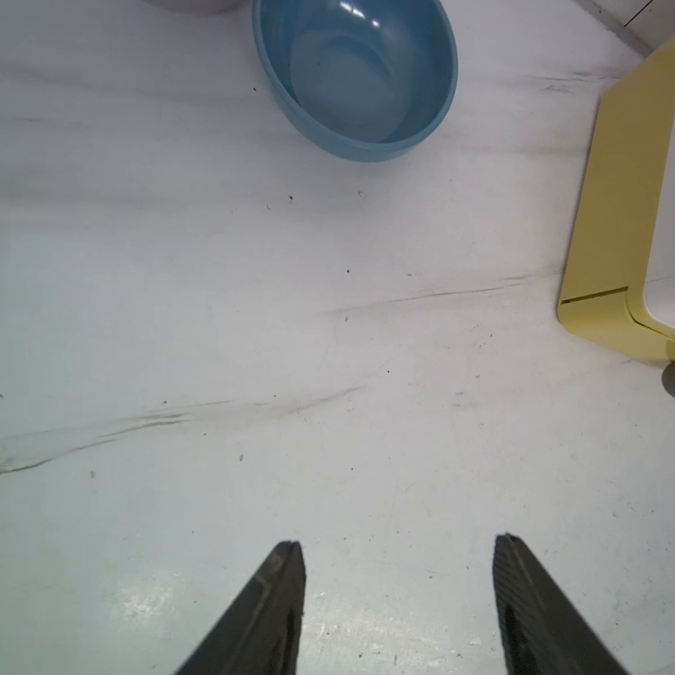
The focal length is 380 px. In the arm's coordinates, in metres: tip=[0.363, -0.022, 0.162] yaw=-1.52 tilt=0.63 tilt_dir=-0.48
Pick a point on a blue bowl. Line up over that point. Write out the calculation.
Blue bowl: at (355, 75)
Spot straight below the gripper: (305, 443)
Offset right in the image ≈ 0.027 m
Offset up in the image ≈ 0.216 m
Image right, in the arm's axes = (cos(yaw), sin(yaw)) = (cos(-1.52), sin(-1.52)) = (0.051, -0.999)
Image up, in the arm's axes = (-sin(yaw), cos(yaw)) = (0.999, 0.051)
Move = offset right * image right + offset up * image up = 0.027 * (0.051, -0.999) + 0.216 * (0.999, 0.051) = (0.217, -0.016) m
Goal = tip + move = (0.363, -0.022) + (0.217, -0.016) = (0.580, -0.038) m
Length of the move = sqrt(0.217^2 + (-0.016)^2) = 0.218 m
Lined up before moving (within 0.02 m)? 0.218 >= 0.02, so no
